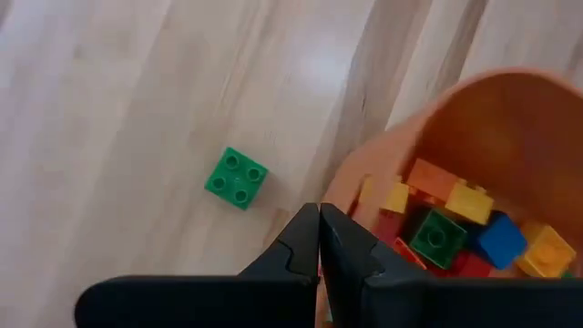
For a two-finger grasp, how wide is the green block? Report lengths in cm. Leave out the unit.
3.2

